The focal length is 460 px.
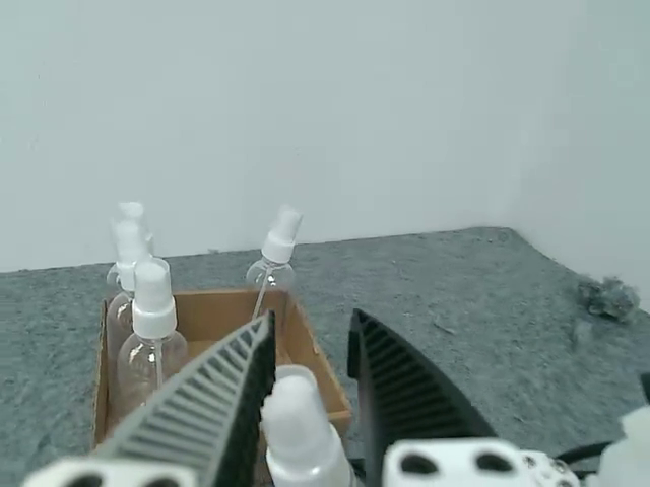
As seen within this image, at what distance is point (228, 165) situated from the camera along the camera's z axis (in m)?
0.53

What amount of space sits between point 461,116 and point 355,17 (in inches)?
8.31

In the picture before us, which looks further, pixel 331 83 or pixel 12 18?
pixel 331 83

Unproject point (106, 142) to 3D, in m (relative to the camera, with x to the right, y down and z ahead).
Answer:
(-0.215, -0.103, 0.455)

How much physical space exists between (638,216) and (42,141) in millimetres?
700

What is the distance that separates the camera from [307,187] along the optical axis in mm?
584

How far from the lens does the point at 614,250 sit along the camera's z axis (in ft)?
2.07

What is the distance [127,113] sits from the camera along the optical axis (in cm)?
44.8

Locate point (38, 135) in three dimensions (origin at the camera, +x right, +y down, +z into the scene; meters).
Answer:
(-0.266, -0.104, 0.429)

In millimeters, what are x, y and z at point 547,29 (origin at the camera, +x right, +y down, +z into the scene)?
(294, -283, 600)

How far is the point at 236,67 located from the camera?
46.9 centimetres

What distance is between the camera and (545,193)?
698mm

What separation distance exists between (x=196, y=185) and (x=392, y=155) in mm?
257

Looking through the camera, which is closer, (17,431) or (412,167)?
(17,431)

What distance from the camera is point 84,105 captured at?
0.43 metres

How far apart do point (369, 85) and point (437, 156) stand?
0.16 meters

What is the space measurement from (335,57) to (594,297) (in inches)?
17.12

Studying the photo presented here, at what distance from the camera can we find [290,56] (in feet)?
1.59

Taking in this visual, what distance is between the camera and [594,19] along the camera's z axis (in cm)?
59.8

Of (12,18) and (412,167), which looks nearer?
(12,18)

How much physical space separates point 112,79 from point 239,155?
149 millimetres
